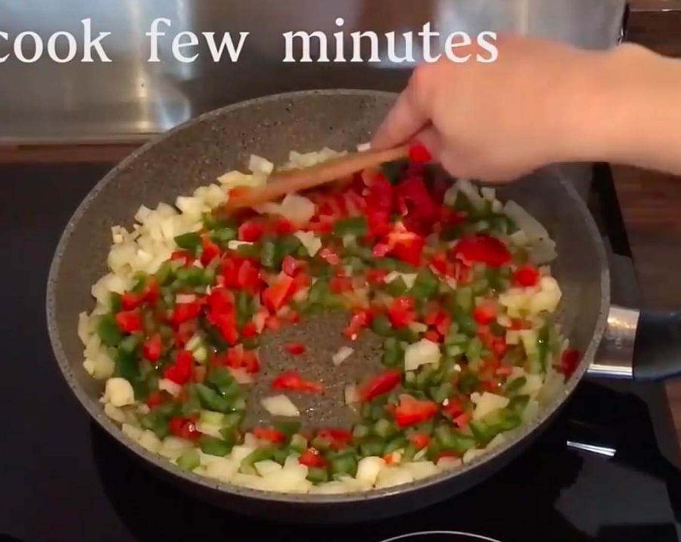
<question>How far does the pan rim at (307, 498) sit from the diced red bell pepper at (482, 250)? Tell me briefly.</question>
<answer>Just about 21.3 centimeters.</answer>
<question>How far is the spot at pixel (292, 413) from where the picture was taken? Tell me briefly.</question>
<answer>Maybe 75.3 centimeters.</answer>
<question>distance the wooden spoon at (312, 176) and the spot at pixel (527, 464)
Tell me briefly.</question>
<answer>Close to 19.1 centimeters.</answer>
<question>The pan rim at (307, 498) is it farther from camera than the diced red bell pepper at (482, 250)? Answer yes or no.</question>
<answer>no</answer>
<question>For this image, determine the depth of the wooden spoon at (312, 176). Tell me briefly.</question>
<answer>About 79.7 centimeters from the camera.</answer>
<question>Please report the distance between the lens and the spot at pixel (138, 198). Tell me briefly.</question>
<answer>Around 83.0 centimeters.</answer>
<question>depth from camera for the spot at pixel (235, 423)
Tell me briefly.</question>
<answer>About 74.3 centimeters from the camera.</answer>
